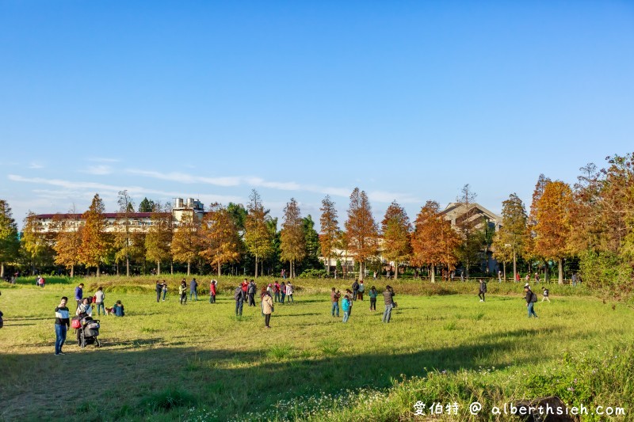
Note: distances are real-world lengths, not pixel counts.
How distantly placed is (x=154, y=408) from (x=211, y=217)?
59.2 meters

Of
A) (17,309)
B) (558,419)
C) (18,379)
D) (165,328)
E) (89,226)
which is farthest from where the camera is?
(89,226)

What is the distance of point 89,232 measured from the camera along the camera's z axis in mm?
68688

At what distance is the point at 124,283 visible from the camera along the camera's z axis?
49844 mm

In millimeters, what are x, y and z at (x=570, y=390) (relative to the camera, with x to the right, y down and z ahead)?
(3344, 2368, 6969)

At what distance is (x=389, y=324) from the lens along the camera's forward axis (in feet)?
74.5

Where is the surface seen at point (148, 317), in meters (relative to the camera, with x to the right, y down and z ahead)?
(-8.50, 5.36, 26.70)

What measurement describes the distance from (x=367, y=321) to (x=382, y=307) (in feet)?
28.5

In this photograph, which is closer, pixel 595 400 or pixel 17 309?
pixel 595 400

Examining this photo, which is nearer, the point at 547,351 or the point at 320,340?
the point at 547,351

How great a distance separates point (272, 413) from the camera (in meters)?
8.78

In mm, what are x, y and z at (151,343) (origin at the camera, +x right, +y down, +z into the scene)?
(-5658, 4532, 18125)

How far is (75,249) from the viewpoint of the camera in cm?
7019

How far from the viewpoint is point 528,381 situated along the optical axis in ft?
24.3

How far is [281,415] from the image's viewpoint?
8641 millimetres

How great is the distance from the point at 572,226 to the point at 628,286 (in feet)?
96.8

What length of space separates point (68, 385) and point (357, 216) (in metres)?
55.6

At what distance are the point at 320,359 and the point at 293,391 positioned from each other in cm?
350

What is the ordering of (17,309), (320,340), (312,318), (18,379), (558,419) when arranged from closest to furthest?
1. (558,419)
2. (18,379)
3. (320,340)
4. (312,318)
5. (17,309)

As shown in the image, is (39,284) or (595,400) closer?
(595,400)

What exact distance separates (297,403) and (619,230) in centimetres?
3197

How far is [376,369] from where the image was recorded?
12703mm

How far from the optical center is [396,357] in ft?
46.9
